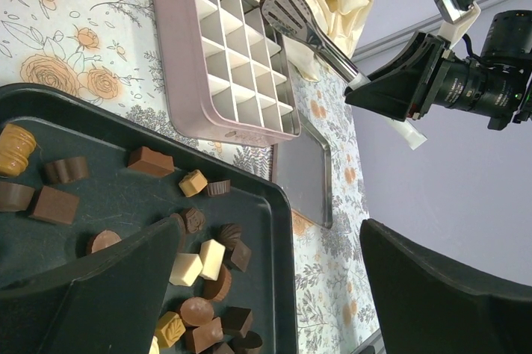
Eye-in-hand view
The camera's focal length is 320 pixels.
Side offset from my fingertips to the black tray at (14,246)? left: 16.1 centimetres
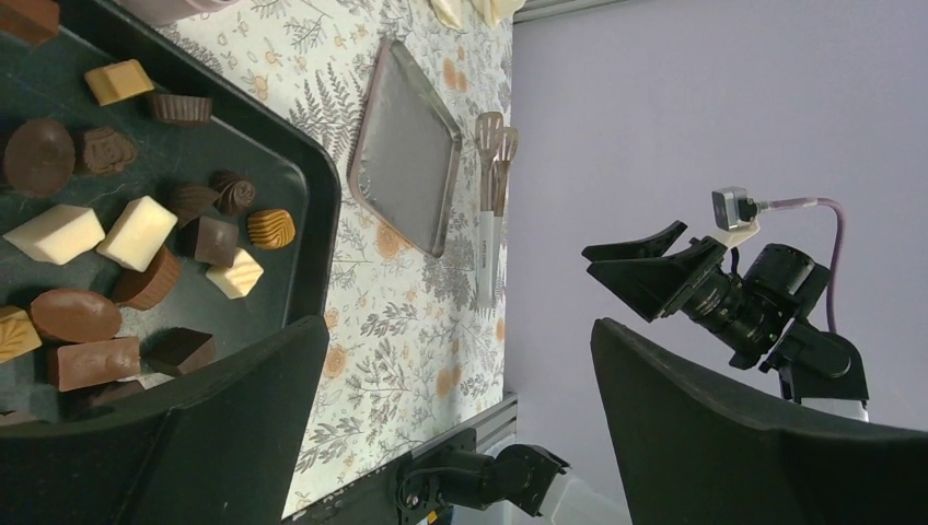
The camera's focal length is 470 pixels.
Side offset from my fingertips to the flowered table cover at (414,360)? left: 5.8 centimetres
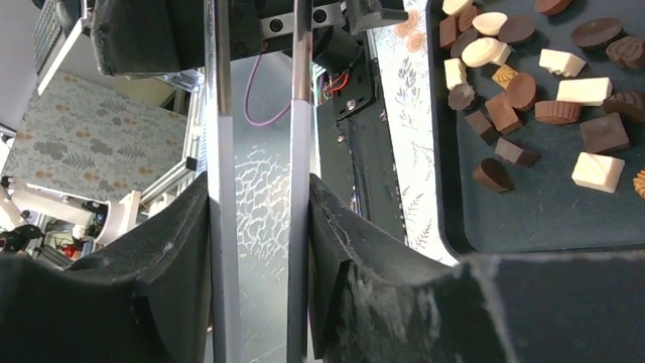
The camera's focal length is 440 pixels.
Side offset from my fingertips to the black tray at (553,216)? right: 24.4 centimetres
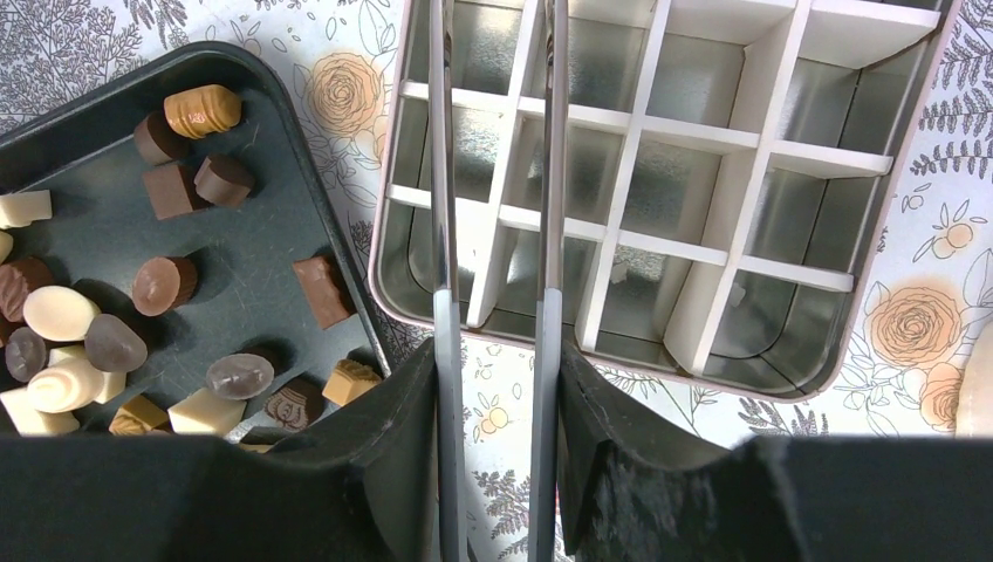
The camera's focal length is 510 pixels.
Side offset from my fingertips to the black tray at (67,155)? left: 22.7 centimetres
